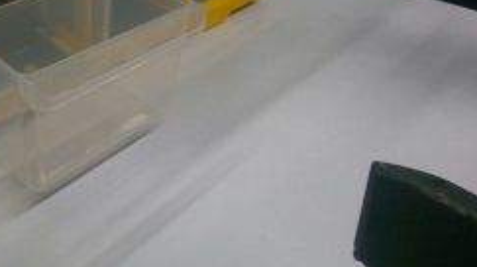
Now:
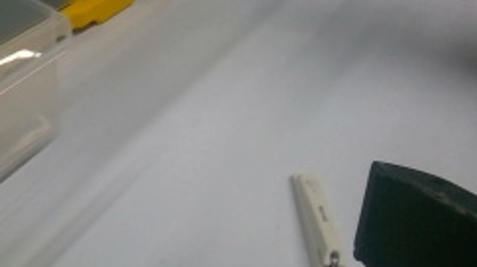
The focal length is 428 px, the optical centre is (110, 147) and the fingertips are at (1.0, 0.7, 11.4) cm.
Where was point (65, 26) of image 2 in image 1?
[198, 14]
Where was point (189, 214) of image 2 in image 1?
[281, 206]
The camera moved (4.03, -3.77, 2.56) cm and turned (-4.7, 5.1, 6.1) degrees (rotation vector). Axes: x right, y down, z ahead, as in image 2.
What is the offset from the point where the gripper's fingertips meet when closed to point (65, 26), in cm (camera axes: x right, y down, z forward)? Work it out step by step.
Same point in image 1: (198, 14)
Lens distortion: small
Without the rotation = (198, 14) rotated by (4.7, -5.1, -6.1) degrees = (144, -30)
Parallax in x = 144 - 65 = 79 px
Pixels from centre = 144 - 110 = 34 px
Depth = (focal length * move right - pixels from centre * move ahead) / parallax = (428 * 4.03 - 34 * 2.56) / 79 = (1724.84 - 87.04) / 79 = 1637.8 / 79 = 20.7 cm
Right of the camera = (x - centre x) * depth / focal length = (65 - 110) * 20.7 / 428 = -2.2 cm
Down from the camera = (y - centre y) * depth / focal length = (26 - 147) * 20.7 / 428 = -5.9 cm
Offset = (right, down, depth) - fingertips = (-2.2, -5.9, 20.7) - (1.0, 0.7, 11.4) = (-3.2, -6.6, 9.3) cm
Between the fingers? no
